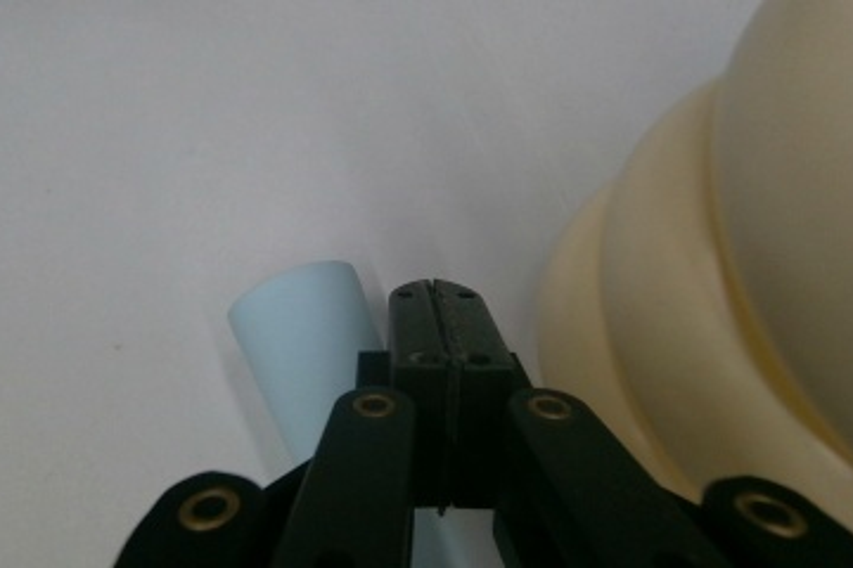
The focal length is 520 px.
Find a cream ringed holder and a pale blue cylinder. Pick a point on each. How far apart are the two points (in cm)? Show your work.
Cream ringed holder: pixel (730, 294), depth ~ 6.8 cm
Pale blue cylinder: pixel (309, 344), depth ~ 10.6 cm
Offset in the image plane ~ 6.2 cm
Depth offset = 10.6 - 6.8 = 3.8 cm
Distance = sqrt(offset in the image plane**2 + depth offset**2) = sqrt(6.2**2 + 3.8**2) = 7.3 cm
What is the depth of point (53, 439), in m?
0.119
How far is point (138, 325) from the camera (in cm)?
13.0
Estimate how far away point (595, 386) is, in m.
0.102
